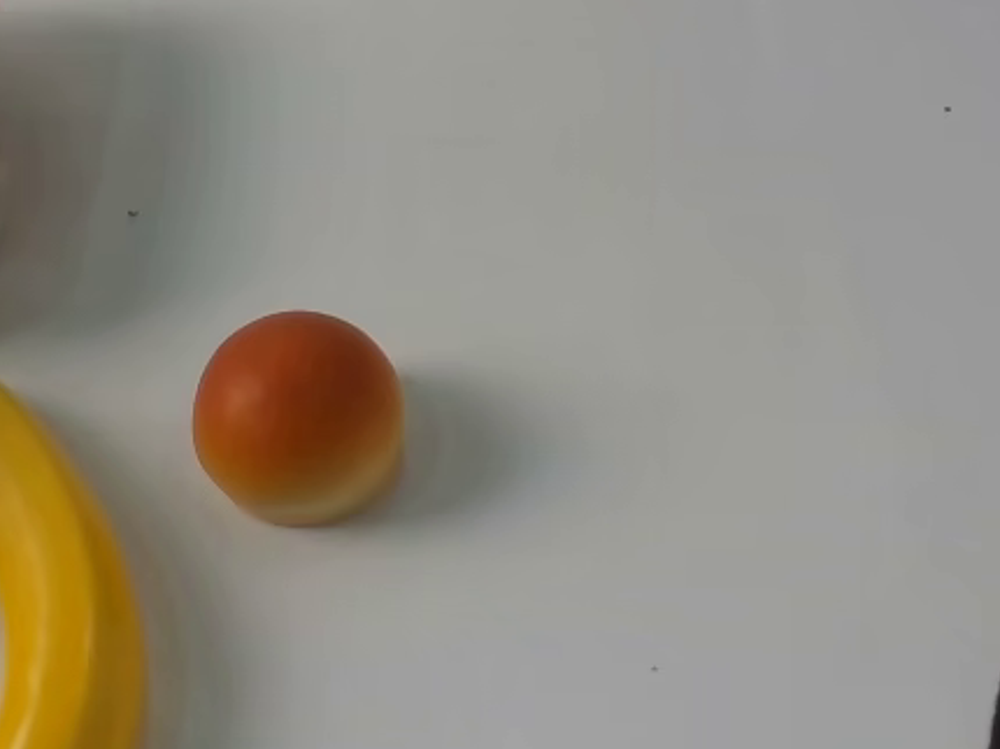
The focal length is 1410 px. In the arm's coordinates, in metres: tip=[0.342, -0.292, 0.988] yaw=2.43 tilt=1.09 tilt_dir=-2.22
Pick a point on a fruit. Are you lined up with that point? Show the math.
Fruit: pixel (298, 412)
Spot straight below the gripper: below the picture
Error right in the picture ≈ -0.045 m
Error up in the picture ≈ 0.191 m
Picture right, in the arm's axes = (cos(yaw), sin(yaw)) = (cos(2.43), sin(2.43)) = (-0.757, 0.653)
Picture up, in the arm's axes = (-sin(yaw), cos(yaw)) = (-0.653, -0.757)
Move = error right × picture right + error up × picture up = -0.045 × (-0.757, 0.653) + 0.191 × (-0.653, -0.757) = (-0.091, -0.174) m
New position = tip + move = (0.342, -0.292) + (-0.091, -0.174) = (0.251, -0.466) m
Distance to move = √((-0.091)² + (-0.174)²) = 0.196 m
Lined up (within 0.02 m)? 0.196 ≥ 0.02, so no
